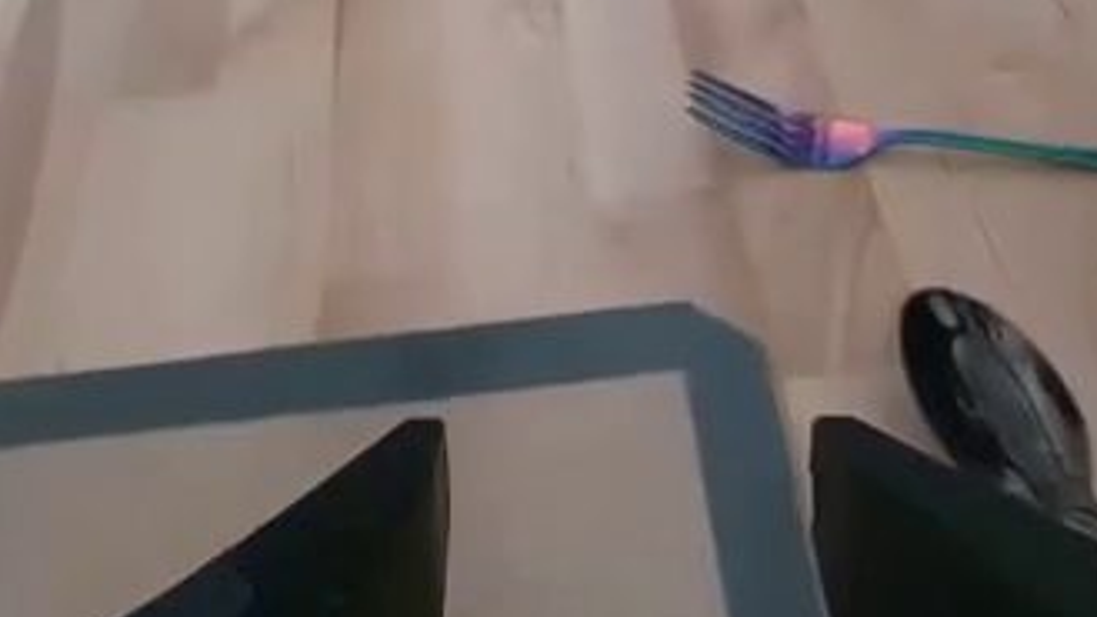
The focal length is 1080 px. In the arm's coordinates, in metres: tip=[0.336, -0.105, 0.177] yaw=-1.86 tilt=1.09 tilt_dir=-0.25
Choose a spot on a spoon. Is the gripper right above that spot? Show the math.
Spoon: at (1005, 401)
Going straight down, the gripper lands: below the picture
Error right in the picture ≈ 0.102 m
Error up in the picture ≈ 0.112 m
Picture right, in the arm's axes = (cos(yaw), sin(yaw)) = (cos(-1.86), sin(-1.86)) = (-0.285, -0.958)
Picture up, in the arm's axes = (-sin(yaw), cos(yaw)) = (0.958, -0.285)
Move = error right · picture right + error up · picture up = 0.102 · (-0.285, -0.958) + 0.112 · (0.958, -0.285) = (0.078, -0.130) m
Goal = tip + move = (0.336, -0.105) + (0.078, -0.130) = (0.414, -0.235) m
Distance to move = √(0.078² + (-0.130)²) = 0.152 m
Lined up (within 0.02 m)? 0.152 ≥ 0.02, so no
